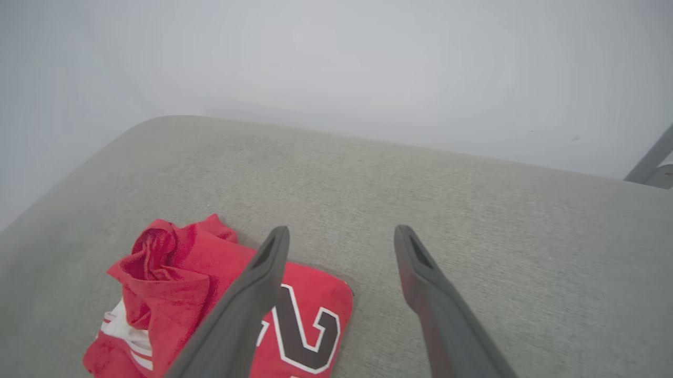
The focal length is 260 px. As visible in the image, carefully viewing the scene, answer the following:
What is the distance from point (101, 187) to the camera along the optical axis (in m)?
0.41

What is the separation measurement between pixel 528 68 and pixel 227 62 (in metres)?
0.58

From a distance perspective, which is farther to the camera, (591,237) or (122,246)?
(122,246)

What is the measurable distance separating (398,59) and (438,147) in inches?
7.57

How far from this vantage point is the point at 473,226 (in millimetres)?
266

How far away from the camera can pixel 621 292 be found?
0.677ft

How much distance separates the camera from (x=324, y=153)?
0.39 metres

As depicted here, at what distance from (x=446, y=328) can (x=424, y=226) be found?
217 millimetres

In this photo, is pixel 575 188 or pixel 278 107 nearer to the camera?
pixel 575 188

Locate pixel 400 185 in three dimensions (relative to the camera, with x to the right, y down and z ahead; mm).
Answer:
(79, -6, 319)

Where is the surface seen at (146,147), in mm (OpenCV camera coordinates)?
(-361, -80, 483)

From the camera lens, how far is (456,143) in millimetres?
506

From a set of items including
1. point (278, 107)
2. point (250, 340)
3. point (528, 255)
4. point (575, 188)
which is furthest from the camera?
point (278, 107)

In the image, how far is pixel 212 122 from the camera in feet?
1.71

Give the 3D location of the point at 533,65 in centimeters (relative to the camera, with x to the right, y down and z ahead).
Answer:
(29.1, -18.5, 37.2)

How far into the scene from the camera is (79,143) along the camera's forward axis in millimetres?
710

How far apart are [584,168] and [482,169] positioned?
0.28m

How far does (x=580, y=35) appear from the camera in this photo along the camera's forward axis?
12.91 inches

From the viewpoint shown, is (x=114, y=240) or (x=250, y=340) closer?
(x=250, y=340)

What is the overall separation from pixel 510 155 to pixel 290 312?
49.1 cm

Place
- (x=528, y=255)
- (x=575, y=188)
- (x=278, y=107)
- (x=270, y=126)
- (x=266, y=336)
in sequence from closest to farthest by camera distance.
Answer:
(x=266, y=336)
(x=528, y=255)
(x=575, y=188)
(x=270, y=126)
(x=278, y=107)

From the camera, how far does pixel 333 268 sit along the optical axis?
0.817ft

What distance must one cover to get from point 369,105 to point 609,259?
417mm
